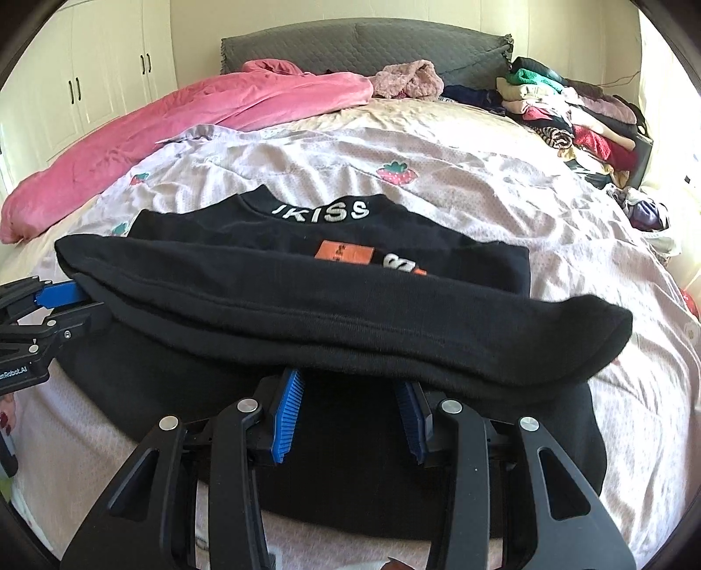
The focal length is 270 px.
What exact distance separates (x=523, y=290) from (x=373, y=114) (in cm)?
83.9

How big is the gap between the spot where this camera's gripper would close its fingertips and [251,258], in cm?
8.2

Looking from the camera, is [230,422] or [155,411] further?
[155,411]

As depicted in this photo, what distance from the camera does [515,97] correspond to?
39.43 inches

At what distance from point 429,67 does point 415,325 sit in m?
1.681

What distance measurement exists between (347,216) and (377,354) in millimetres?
160

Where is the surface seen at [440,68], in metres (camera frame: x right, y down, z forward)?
(0.595, -1.412, 1.217)

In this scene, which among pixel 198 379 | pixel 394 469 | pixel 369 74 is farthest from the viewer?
pixel 369 74

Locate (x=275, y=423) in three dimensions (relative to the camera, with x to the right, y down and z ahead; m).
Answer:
(-0.022, 0.041, 0.073)

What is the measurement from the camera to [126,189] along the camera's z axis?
0.390 meters

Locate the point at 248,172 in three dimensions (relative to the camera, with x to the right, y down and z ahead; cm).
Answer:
(-14.2, -16.4, 33.8)

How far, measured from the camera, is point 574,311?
119mm

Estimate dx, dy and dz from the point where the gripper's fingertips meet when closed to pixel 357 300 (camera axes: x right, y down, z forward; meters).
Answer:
(0.003, -0.031, 0.000)

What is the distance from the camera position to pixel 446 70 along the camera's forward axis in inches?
48.02

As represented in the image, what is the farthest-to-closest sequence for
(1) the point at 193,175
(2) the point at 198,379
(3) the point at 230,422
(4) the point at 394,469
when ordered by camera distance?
(1) the point at 193,175, (2) the point at 198,379, (4) the point at 394,469, (3) the point at 230,422

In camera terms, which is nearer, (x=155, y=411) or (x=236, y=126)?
(x=155, y=411)

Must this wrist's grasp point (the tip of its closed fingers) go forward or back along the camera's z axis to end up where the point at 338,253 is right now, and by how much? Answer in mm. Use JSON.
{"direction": "forward", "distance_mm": 66}

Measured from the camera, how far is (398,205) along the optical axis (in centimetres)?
24.7

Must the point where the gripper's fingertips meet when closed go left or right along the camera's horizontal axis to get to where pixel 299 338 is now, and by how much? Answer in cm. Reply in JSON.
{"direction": "left", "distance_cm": 2.3}

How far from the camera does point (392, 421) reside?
4.41 inches

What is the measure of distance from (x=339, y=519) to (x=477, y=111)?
1.520 meters

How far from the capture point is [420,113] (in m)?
0.814

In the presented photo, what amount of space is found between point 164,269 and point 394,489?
0.191 meters

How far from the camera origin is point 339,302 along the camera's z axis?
12.9cm

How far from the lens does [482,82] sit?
47.59 inches

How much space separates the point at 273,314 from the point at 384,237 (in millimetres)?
128

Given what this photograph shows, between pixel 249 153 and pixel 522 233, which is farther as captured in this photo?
pixel 249 153
